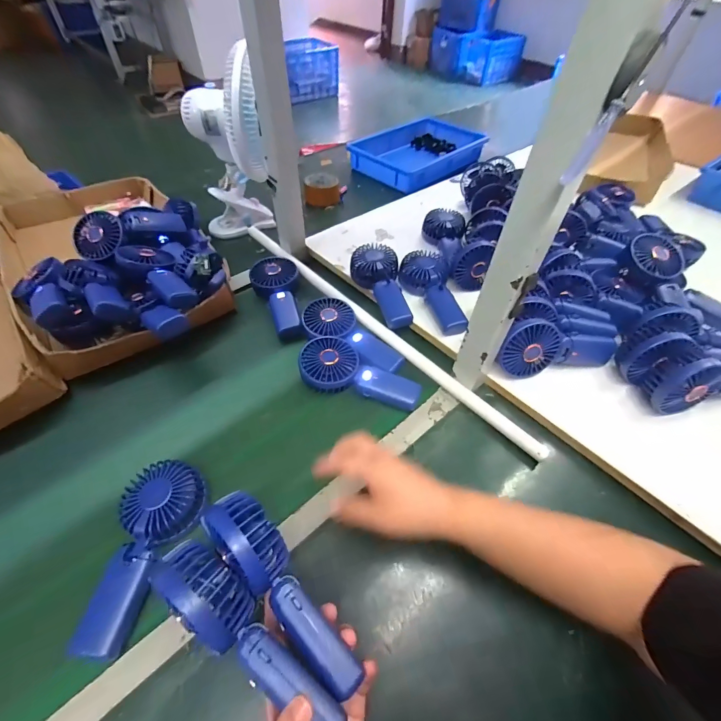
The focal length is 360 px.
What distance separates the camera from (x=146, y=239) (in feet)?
2.065

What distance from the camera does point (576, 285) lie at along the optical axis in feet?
1.833

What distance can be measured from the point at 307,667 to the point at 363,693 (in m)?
0.070

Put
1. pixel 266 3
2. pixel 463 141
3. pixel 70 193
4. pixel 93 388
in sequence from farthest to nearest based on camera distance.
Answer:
1. pixel 463 141
2. pixel 70 193
3. pixel 93 388
4. pixel 266 3

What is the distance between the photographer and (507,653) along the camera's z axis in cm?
34.9

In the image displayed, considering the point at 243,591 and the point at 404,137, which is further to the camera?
the point at 404,137

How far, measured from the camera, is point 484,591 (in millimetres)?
376

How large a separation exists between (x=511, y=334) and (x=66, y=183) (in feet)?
6.885

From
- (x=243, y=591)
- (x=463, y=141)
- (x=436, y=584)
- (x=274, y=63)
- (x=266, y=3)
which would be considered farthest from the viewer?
(x=463, y=141)

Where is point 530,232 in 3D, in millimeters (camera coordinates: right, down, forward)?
(155, -117, 328)

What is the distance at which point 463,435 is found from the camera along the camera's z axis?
48.4cm

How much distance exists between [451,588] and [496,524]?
0.108 meters

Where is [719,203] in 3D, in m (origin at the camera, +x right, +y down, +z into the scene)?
(0.871, -0.382, 0.871)

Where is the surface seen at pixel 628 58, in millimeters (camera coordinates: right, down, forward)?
(168, -190, 225)

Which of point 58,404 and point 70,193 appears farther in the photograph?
point 70,193

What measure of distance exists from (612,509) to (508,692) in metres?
0.237

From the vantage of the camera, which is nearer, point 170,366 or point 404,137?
point 170,366

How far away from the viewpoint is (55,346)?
575 millimetres

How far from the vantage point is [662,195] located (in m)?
0.847

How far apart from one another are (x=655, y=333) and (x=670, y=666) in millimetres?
374

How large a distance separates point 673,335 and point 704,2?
1.655m

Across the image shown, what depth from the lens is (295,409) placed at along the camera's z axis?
0.531 m

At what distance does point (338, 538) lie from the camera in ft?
1.304
